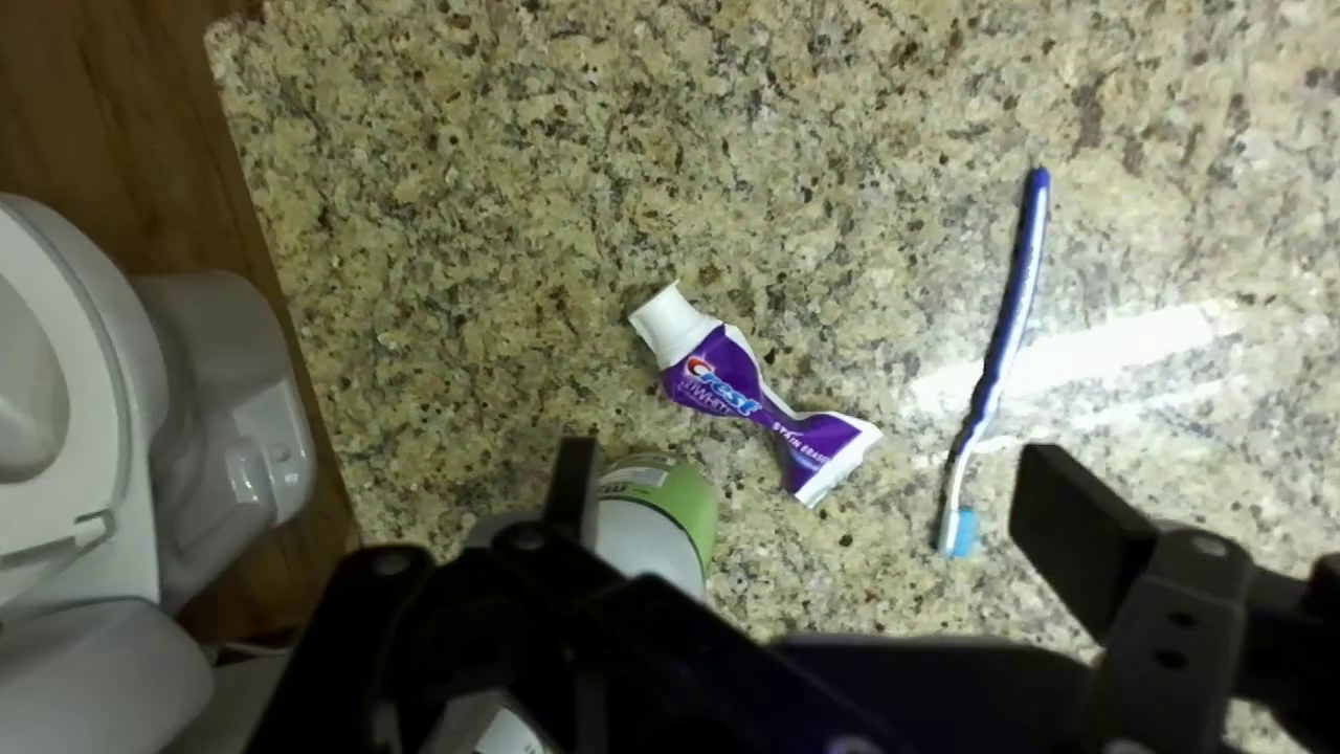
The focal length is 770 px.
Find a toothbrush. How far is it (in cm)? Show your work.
Location: (1000, 357)
Endpoints: (949, 556), (1040, 167)
Span in pixels = √((1040 − 949)² + (556 − 167)²) = 400 px
Physical span ≈ 18.6 cm
Depth = focal length × physical span ÷ span in pixels = 770 × 18.6 ÷ 400 = 35.8 cm
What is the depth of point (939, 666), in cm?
9.2
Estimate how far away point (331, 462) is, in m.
1.34
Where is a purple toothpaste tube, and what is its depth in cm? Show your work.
Location: (743, 389)
Endpoints: (640, 307), (850, 474)
Span in pixels = √((850 − 640)² + (474 − 307)²) = 268 px
Physical span ≈ 12.6 cm
Depth = focal length × physical span ÷ span in pixels = 770 × 12.6 ÷ 268 = 36.2 cm
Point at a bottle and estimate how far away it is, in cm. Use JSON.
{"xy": [686, 496], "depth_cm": 32.7}
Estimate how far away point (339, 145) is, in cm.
40.2
